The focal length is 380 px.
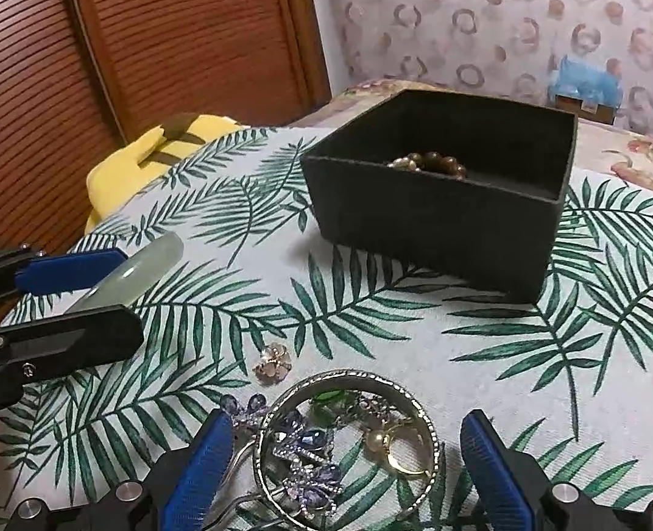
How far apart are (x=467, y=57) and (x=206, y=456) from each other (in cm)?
214.8

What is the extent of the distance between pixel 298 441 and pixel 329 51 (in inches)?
93.66

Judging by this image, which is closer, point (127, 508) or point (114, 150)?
point (127, 508)

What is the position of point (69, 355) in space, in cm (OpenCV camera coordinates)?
(-7.5, 2.3, 8.8)

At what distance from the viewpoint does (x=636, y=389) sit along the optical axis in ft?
0.364

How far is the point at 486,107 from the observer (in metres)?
0.225

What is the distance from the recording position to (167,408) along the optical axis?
0.513 feet

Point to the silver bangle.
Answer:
(346, 452)

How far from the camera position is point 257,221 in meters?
0.259

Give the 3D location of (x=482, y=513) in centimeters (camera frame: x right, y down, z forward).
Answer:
(5.2, 8.0, 9.7)

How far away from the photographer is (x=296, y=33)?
3.890ft

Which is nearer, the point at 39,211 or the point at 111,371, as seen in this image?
the point at 111,371

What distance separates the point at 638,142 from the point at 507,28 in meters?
1.035

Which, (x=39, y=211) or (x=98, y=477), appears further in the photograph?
(x=39, y=211)

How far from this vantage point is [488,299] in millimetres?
166

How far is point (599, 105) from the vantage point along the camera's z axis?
1300 mm

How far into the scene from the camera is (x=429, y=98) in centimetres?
24.6

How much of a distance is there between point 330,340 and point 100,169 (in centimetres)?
61.8
